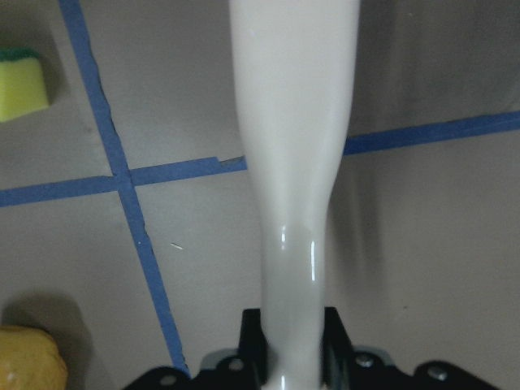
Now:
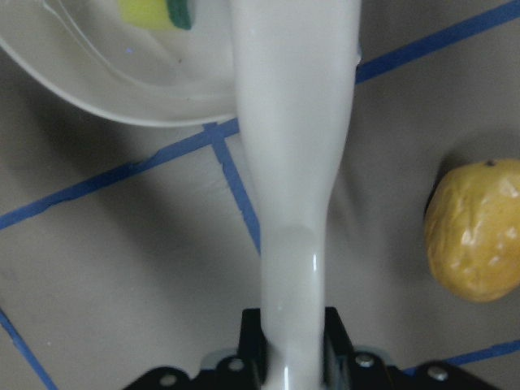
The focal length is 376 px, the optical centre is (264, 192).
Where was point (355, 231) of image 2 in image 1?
out of view
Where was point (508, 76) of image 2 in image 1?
[53, 250]
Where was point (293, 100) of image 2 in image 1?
moved
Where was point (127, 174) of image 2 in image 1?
out of view
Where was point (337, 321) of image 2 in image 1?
on the gripper
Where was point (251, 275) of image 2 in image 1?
out of view
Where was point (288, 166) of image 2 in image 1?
moved
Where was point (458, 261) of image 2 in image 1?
out of view
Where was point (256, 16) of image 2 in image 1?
moved
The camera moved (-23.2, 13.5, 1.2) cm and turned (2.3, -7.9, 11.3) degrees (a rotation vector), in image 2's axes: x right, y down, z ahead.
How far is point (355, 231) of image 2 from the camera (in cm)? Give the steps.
Match in image 1: out of view, so can't triangulate
Estimated depth ≈ 26.7 cm
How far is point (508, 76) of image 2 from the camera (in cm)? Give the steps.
Match in image 1: (53, 250)
Lens distortion: small
Corrected for the turn = (53, 250) rotated by (-2.3, 7.9, -11.3) degrees = (131, 295)
Parallax in x = 131 − 508 = -377 px
Pixels from centre = 131 − 264 = -133 px
Depth = (focal length × move right − pixels from centre × move ahead) ÷ parallax = (376 × (-23.2) − (-133) × 1.2) ÷ (-377) = (-8723.2 − (-159.6)) ÷ (-377) = -8563.6 ÷ (-377) = 22.7 cm
